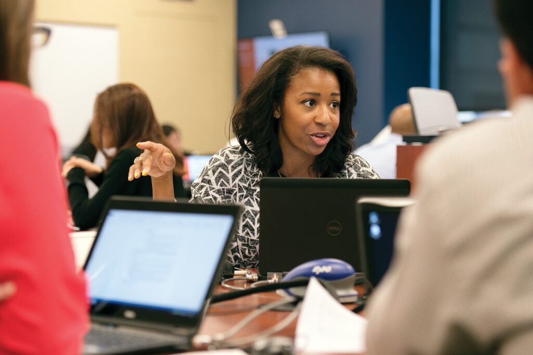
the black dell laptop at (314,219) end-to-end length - 0.34 m
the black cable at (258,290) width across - 0.01 m
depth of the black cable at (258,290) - 2.03 m
